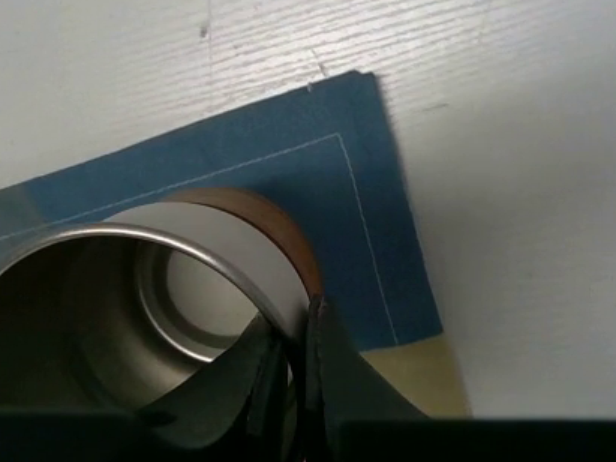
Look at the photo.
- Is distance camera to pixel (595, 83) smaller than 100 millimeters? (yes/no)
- no
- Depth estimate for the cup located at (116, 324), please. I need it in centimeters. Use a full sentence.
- The range from the camera to the cup located at (116, 324) is 18.4 centimeters.
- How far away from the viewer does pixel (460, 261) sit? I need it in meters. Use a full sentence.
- Pixel (460, 261) sits 0.237 meters from the camera.
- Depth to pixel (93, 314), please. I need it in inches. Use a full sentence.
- Pixel (93, 314) sits 6.9 inches from the camera.
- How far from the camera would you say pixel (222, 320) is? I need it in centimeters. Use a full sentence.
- Relative to the camera, pixel (222, 320) sits at a depth of 20.8 centimeters.
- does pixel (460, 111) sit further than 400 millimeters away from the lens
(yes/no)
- no
